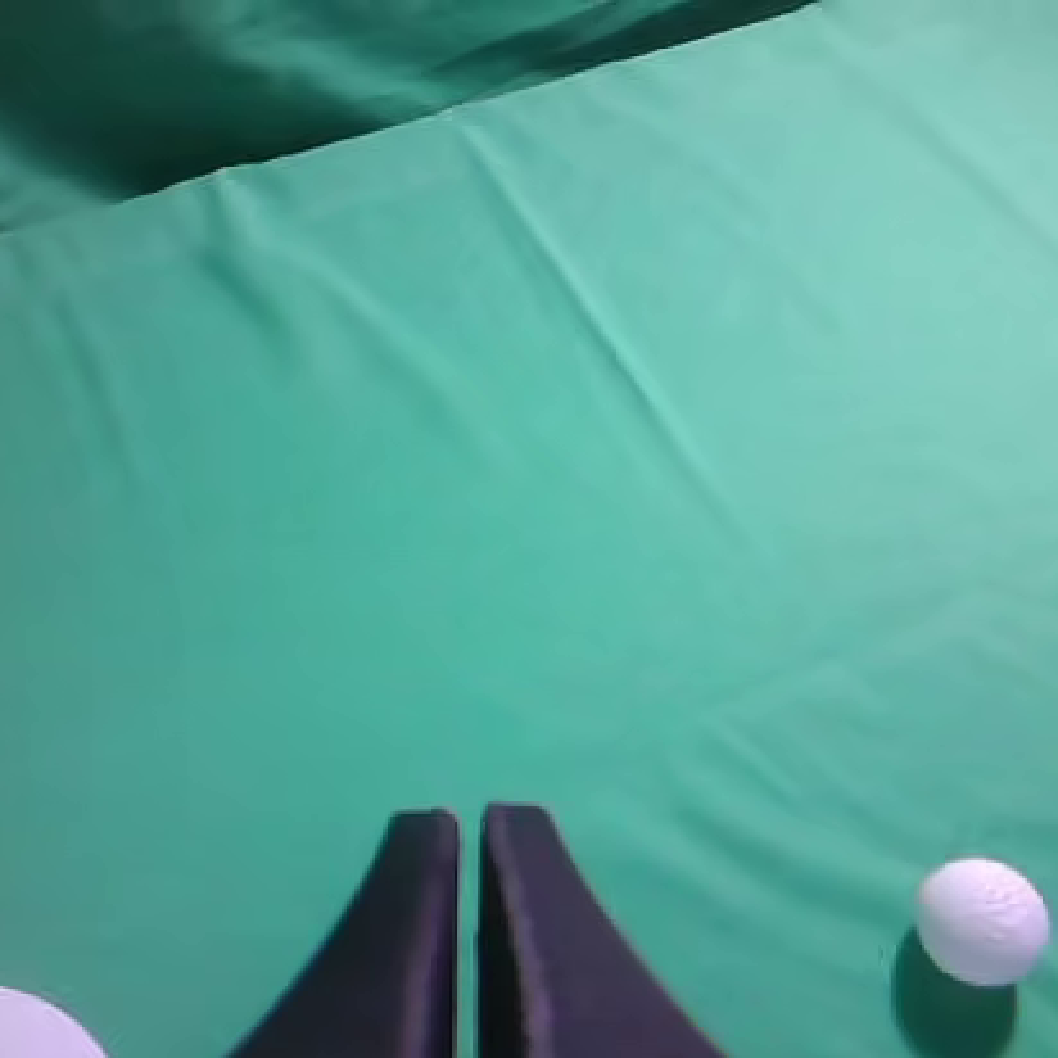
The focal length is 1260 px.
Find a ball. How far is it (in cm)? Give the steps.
Position in the image: (984, 923)
Edges: (983, 858), (983, 984)
Size in the image = 984 - 858 = 126 px
True size ≈ 3.9 cm
Distance from the camera = focal length · true size / size in the image = 1260 · 3.9 / 126 = 39.0 cm
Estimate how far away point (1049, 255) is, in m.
0.618
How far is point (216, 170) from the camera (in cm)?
65.0
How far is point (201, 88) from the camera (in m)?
0.647
